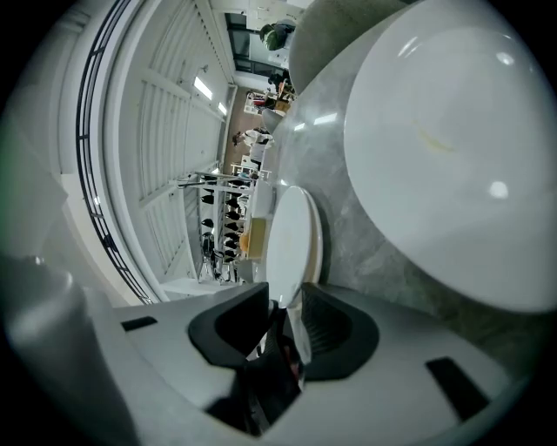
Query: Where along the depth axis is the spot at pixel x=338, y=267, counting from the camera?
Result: 9.1 cm
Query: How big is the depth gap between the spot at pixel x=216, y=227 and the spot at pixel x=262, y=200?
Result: 129.8 cm
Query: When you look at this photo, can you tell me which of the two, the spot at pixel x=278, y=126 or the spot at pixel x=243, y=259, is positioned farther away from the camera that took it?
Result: The spot at pixel x=243, y=259
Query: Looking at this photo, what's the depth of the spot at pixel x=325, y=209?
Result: 11.5 cm
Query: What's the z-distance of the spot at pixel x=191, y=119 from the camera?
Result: 240.0 cm
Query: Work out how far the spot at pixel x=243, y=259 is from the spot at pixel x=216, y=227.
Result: 61.3 cm
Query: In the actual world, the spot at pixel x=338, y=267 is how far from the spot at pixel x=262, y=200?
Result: 23.6 cm
